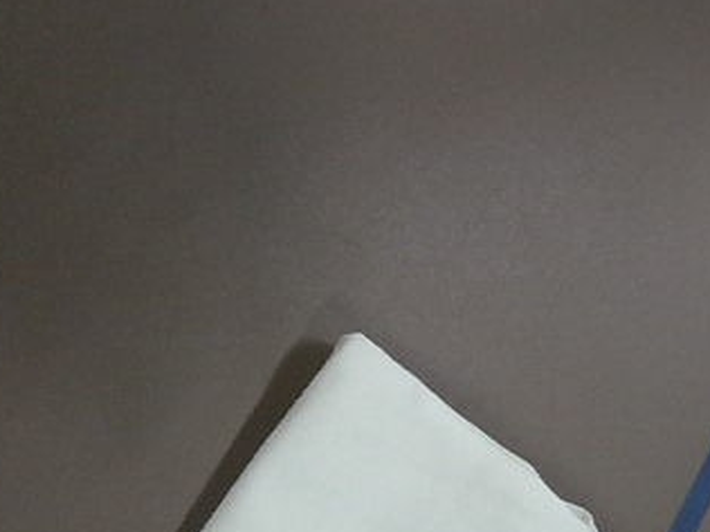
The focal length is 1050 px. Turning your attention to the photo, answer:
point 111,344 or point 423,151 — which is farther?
point 423,151

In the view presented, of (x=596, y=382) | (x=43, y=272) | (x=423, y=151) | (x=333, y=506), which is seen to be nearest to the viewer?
(x=43, y=272)

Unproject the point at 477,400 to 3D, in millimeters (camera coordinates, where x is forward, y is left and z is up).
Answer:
(272, -32, -35)

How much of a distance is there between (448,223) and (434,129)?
0.025 metres

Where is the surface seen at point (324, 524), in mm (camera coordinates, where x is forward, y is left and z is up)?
(246, 7, -61)

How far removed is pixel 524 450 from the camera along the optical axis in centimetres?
27.8

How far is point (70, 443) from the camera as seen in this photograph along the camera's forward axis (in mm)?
223

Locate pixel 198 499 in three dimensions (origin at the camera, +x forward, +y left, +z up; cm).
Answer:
(23.5, 3.5, -5.2)

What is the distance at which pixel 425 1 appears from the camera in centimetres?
27.4

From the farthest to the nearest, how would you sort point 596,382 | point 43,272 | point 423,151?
point 596,382
point 423,151
point 43,272

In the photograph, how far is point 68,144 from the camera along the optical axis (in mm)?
228

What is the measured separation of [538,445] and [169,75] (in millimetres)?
135

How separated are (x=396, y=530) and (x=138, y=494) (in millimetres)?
65

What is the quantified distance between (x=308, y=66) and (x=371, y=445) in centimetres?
9.3

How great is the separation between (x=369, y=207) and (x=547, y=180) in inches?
2.26

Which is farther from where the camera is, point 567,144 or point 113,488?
point 567,144

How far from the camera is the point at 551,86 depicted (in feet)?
0.956

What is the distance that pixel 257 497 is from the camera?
239 millimetres

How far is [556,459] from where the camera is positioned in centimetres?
28.3

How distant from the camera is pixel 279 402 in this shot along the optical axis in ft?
0.808

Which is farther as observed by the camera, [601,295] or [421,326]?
[601,295]

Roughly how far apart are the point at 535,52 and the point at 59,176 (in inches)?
5.30

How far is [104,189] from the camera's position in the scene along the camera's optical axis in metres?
0.231
